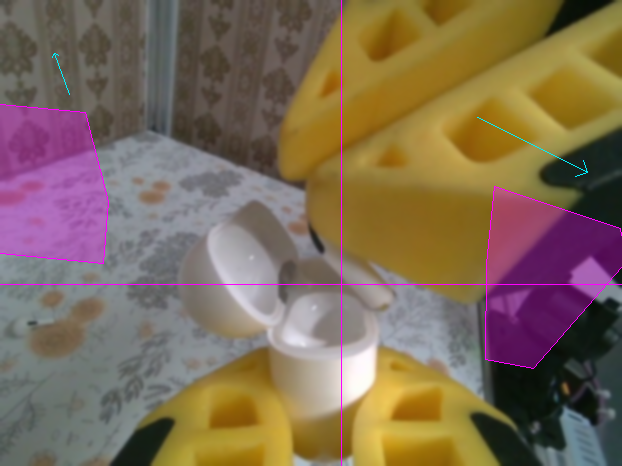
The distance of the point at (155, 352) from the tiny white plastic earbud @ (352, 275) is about 36 cm.
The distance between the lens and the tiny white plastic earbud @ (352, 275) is 8 cm.
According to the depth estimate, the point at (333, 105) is 7 cm from the camera.
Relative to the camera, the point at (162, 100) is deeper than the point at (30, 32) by 28 cm.
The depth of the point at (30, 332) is 36 cm.
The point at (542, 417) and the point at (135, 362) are 43 cm apart.
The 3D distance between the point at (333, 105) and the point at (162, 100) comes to 86 cm.
